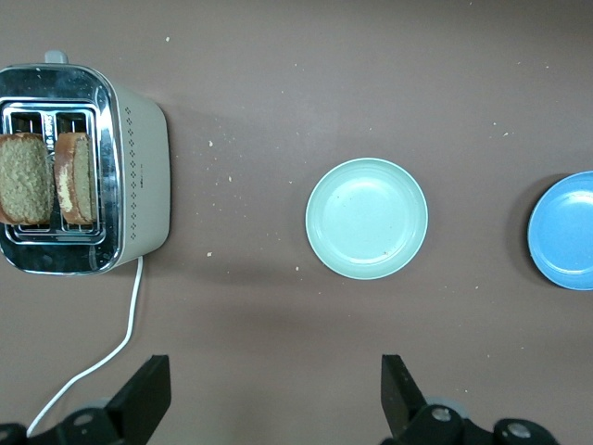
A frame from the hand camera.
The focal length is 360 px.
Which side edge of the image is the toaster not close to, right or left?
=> right
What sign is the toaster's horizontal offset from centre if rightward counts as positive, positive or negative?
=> negative
